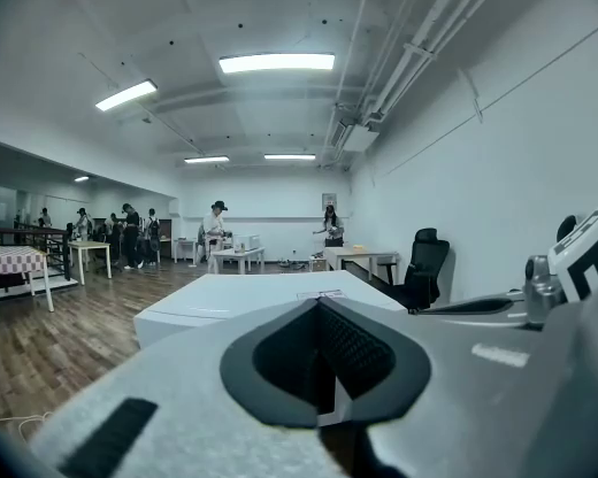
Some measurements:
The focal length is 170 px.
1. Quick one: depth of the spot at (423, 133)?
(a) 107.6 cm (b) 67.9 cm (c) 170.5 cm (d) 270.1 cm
(c) 170.5 cm
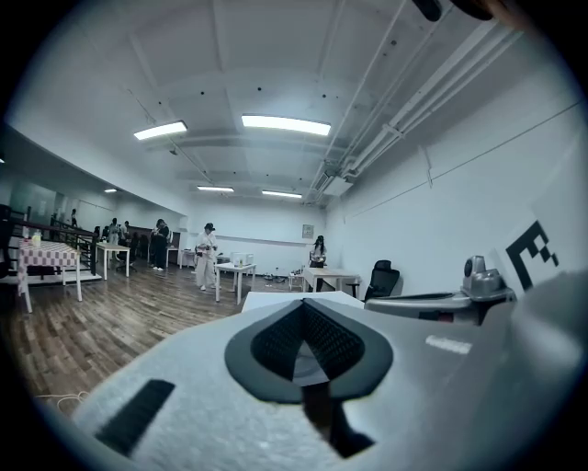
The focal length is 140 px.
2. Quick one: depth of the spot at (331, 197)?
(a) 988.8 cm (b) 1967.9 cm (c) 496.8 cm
(c) 496.8 cm
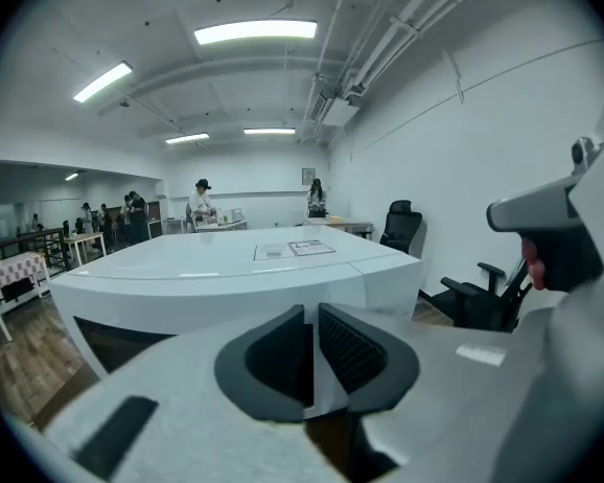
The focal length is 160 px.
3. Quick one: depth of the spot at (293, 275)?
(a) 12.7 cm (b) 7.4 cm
(a) 12.7 cm
